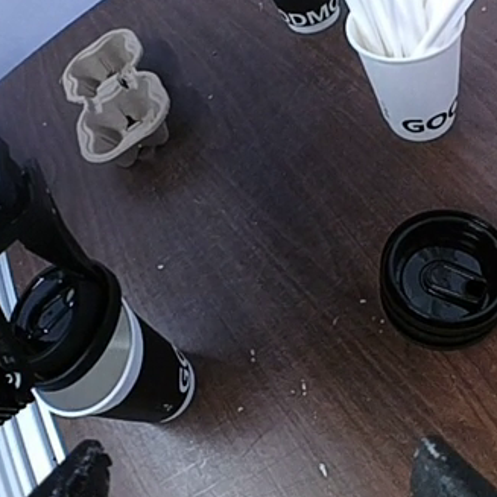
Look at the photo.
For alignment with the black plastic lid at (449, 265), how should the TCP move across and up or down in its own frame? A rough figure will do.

Right: 13 centimeters; down: 9 centimeters.

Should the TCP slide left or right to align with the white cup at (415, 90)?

Right.

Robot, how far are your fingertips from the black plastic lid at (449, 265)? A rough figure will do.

27 centimeters.

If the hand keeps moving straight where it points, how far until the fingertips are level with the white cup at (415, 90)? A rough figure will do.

30 centimeters.

